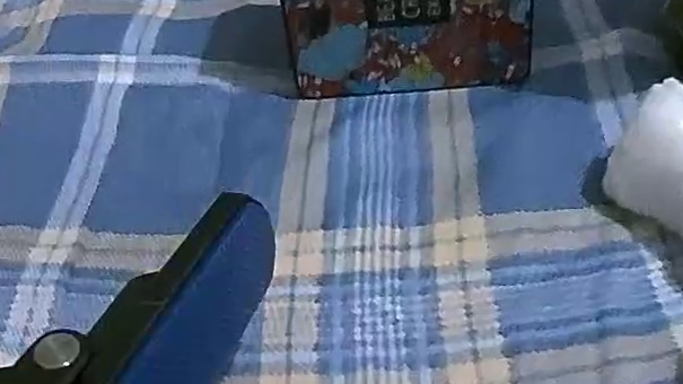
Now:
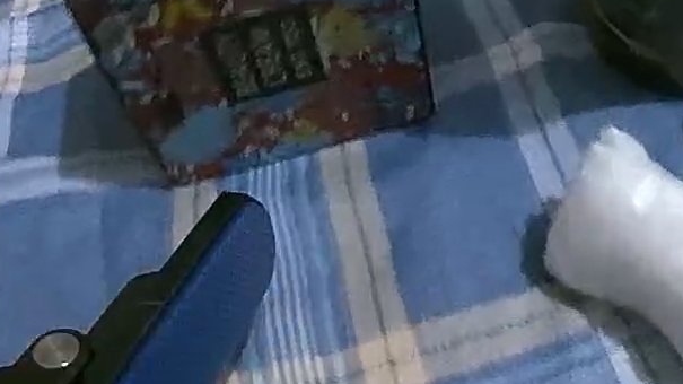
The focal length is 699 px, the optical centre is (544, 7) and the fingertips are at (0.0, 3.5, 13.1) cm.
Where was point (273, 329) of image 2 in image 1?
[363, 204]
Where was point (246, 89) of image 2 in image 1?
[385, 16]
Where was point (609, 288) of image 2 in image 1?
[654, 206]
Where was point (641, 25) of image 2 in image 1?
out of view
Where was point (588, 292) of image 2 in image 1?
[636, 211]
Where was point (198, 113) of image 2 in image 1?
[340, 29]
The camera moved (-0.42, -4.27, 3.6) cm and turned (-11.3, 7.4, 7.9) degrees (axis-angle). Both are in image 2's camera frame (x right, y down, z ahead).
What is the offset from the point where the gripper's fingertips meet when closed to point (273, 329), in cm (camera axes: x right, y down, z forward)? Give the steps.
Match in image 1: (363, 204)
Lens distortion: too large to triangulate
Depth: about 12.3 cm
Right of the camera: about -5.5 cm
Down from the camera: about 6.5 cm
Offset = (right, down, depth) - fingertips = (-5.5, 6.5, 12.3) - (0.0, 3.5, 13.1) = (-5.5, 3.0, -0.8) cm
Between the fingers? no
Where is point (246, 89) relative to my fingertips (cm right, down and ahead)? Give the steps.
Match in image 1: (385, 16)
Lens distortion: noticeable, but triangulation still works here
Corrected for the turn = (385, 16) rotated by (11.3, -7.4, -7.9) degrees = (277, -96)
Disparity in y = -96 - 89 = -185 px
Pixels from centre = -96 - 7 = -103 px
Depth = (focal length * move down - pixels from centre * move ahead) / disparity = (699 * (-4.27) - (-103) * 3.6) / (-185) = (-2984.73 - (-370.8)) / (-185) = -2613.93 / (-185) = 14.1 cm
Right of the camera: about -6.5 cm
Down from the camera: about 1.8 cm
Offset = (right, down, depth) - fingertips = (-6.5, 1.8, 14.1) - (0.0, 3.5, 13.1) = (-6.5, -1.7, 1.0) cm
Between the fingers? no
